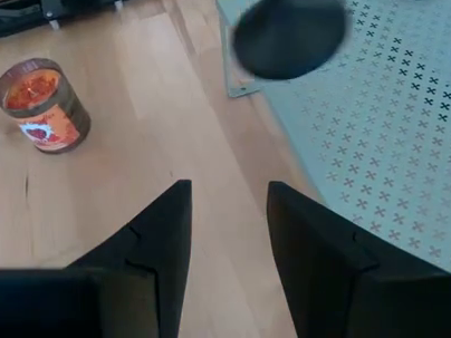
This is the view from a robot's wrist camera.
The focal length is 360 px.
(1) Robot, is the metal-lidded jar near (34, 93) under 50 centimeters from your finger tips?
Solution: yes
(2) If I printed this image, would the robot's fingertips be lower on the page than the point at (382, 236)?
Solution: no
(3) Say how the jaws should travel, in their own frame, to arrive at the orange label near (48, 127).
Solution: left by 17.7 centimeters, down by 7.6 centimeters and forward by 28.0 centimeters
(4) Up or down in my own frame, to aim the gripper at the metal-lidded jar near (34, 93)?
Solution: down
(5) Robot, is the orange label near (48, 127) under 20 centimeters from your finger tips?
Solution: no
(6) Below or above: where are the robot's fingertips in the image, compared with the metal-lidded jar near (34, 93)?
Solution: below
